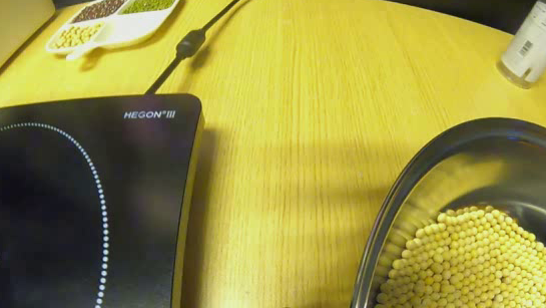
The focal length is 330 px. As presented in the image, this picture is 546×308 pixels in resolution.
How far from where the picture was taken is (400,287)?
0.524 feet

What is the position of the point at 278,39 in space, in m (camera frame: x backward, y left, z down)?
(-0.327, -0.003, -0.141)

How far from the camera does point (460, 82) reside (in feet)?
1.003

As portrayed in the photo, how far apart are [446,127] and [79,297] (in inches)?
12.18

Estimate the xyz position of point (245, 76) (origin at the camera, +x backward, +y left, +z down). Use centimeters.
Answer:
(-28.7, 2.5, -8.1)

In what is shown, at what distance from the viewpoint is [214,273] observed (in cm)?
17.8

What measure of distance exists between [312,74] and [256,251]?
0.626 ft

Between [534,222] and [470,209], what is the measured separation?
61 mm

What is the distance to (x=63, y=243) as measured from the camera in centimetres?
13.9

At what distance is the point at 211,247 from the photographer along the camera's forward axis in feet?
0.618

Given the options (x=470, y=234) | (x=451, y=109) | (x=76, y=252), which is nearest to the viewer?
(x=76, y=252)

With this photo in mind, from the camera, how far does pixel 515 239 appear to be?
0.570 feet

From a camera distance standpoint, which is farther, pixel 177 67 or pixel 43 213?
pixel 177 67

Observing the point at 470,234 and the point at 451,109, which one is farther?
the point at 451,109

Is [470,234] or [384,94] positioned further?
[384,94]

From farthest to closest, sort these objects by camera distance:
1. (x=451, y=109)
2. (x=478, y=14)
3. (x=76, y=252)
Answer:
1. (x=478, y=14)
2. (x=451, y=109)
3. (x=76, y=252)

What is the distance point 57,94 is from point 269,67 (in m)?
0.221

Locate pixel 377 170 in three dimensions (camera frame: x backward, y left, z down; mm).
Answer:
(-229, -77, 13)

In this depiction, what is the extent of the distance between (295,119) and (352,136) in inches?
1.89

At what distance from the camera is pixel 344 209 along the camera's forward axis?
8.23 inches

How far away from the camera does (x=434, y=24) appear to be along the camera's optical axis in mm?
386

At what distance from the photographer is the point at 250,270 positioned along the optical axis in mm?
181

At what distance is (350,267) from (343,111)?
0.145 meters
